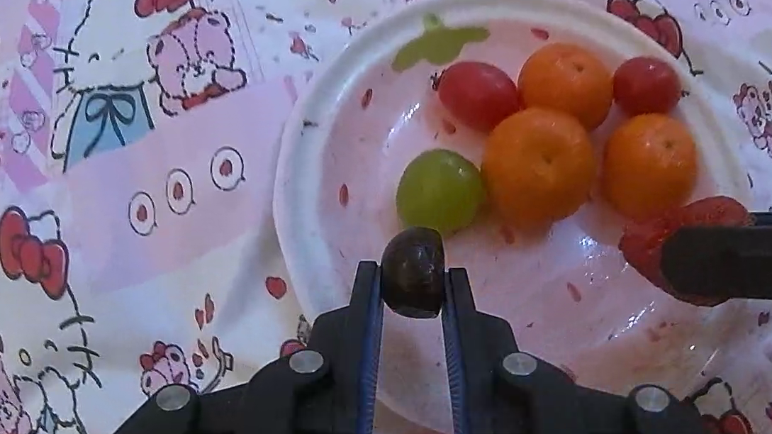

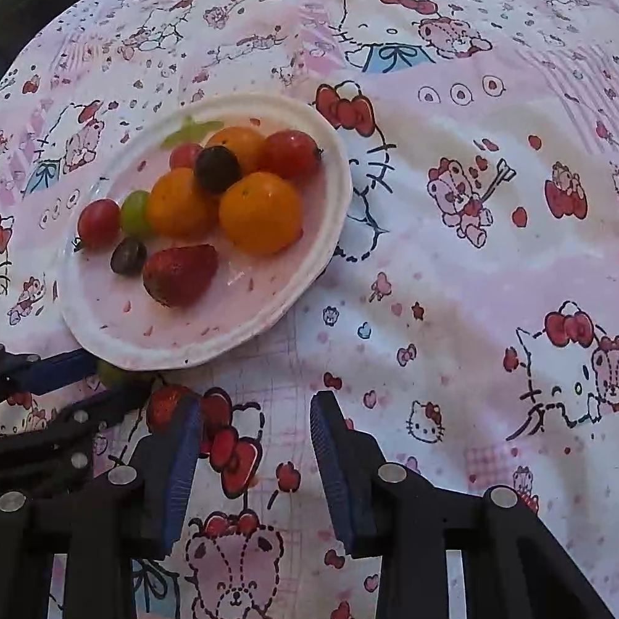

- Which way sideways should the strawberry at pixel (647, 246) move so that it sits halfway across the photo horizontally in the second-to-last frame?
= left
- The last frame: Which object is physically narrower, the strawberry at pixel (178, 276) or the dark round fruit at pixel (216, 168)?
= dark round fruit
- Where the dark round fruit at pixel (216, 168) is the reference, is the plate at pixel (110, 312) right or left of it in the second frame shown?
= left
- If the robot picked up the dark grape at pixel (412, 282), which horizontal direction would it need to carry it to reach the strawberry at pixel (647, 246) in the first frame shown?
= right
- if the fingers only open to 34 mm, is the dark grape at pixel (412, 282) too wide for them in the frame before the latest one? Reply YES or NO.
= NO
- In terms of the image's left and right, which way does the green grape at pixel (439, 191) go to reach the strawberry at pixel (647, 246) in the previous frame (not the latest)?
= right
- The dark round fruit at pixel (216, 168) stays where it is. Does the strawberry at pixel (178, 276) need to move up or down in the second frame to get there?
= up
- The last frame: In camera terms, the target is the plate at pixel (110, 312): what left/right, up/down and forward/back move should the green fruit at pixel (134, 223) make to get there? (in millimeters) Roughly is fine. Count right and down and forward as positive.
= [-12, 58, -8]
